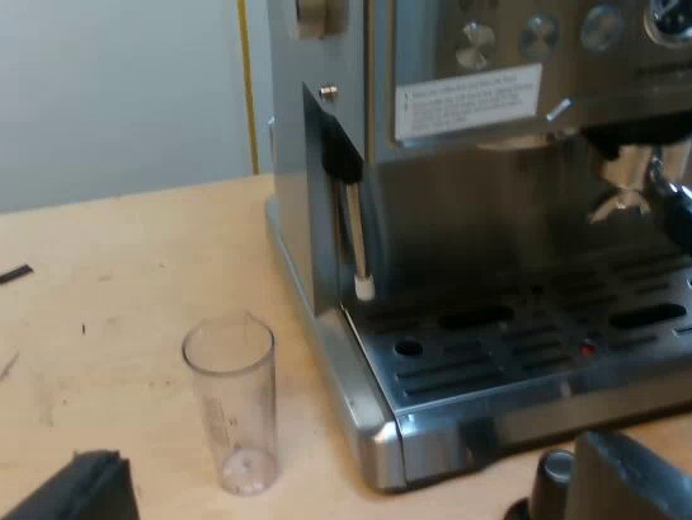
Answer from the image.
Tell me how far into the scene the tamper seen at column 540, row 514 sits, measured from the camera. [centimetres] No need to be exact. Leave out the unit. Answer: 42
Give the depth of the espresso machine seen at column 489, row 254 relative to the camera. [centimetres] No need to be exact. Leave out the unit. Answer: 55
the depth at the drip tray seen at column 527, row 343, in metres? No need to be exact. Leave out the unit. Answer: 0.50
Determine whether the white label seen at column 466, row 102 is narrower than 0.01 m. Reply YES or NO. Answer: NO
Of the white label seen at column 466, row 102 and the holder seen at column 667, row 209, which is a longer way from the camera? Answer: holder
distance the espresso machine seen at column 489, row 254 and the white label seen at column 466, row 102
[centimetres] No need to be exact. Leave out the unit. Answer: 22
